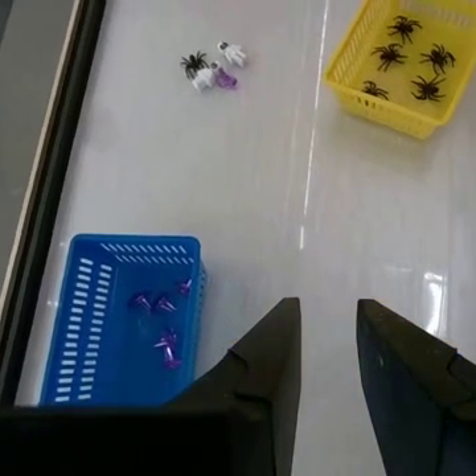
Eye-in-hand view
The gripper's remaining advance to be level with the blue basket at (130, 336) is 23.2 centimetres.
In the tool frame, the up-or-down offset from the tool line to the blue basket at (130, 336) is 15.3 centimetres down.
In this image, the blue basket at (130, 336) sits on the gripper's left.
